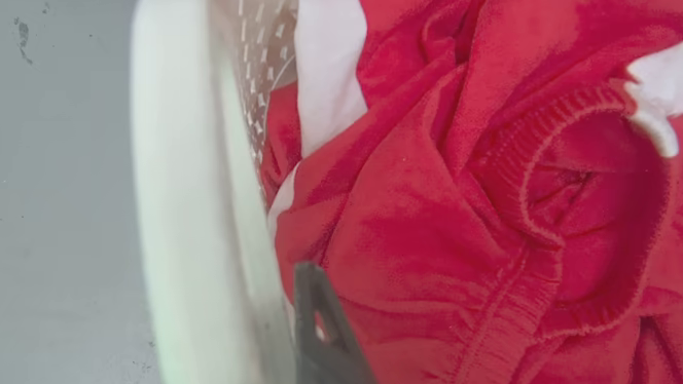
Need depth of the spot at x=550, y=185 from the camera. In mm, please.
194
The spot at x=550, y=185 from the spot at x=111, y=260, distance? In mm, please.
362
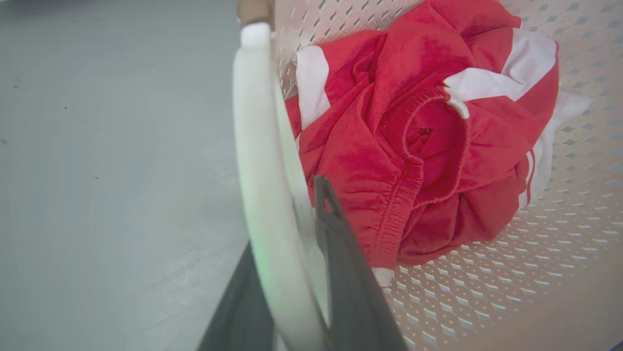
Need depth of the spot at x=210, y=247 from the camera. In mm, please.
237
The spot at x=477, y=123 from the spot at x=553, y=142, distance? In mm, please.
126
